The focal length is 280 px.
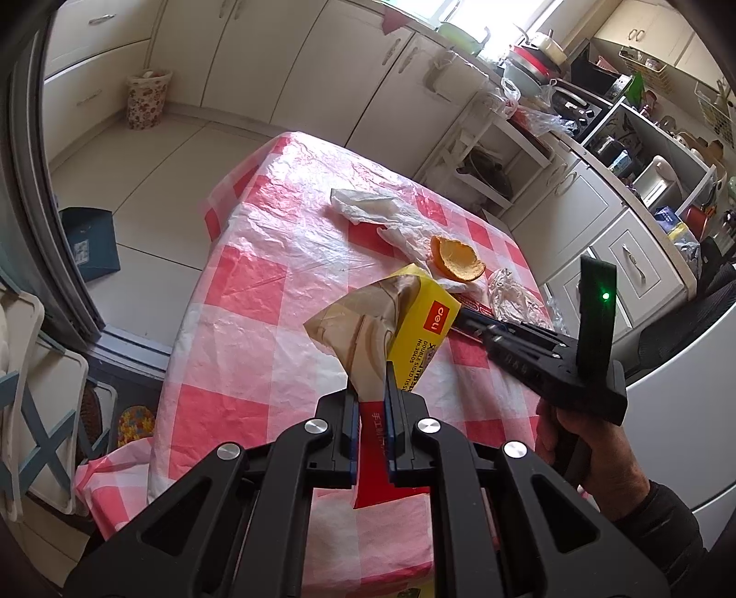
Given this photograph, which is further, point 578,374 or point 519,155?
point 519,155

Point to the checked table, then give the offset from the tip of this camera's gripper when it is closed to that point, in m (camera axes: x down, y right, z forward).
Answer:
(258, 276), offset (-0.052, -0.081, 0.073)

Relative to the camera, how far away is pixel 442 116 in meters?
1.025

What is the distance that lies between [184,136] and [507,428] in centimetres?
137.3

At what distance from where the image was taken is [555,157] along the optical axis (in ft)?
2.999

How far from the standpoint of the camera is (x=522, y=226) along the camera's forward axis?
1.064 m

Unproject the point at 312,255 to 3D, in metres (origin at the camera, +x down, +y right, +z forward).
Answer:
(-0.038, -0.047, 0.242)

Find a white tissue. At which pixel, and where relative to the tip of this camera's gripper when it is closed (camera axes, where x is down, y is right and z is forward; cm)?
[368,205], offset (-13.9, 0.3, 17.2)

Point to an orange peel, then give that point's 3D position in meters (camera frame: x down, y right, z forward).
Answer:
(456,260), at (-0.046, 0.109, 0.328)

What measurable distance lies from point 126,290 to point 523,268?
877mm

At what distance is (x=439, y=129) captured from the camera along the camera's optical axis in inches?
42.48

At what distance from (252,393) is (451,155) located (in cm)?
121.0

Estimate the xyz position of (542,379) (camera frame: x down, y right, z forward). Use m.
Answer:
(0.052, 0.113, 0.152)

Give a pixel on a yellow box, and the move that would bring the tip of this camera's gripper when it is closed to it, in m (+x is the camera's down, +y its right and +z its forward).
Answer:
[423,331], offset (-0.018, 0.030, 0.011)

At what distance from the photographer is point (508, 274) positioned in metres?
0.372

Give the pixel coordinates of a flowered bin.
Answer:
[147, 99]

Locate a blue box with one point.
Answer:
(90, 244)

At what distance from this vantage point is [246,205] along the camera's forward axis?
236 millimetres

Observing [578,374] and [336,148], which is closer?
[578,374]

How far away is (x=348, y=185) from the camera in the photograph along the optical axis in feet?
1.107

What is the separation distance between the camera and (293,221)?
254mm

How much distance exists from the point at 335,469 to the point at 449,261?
285 mm

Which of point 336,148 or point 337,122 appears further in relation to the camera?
point 337,122
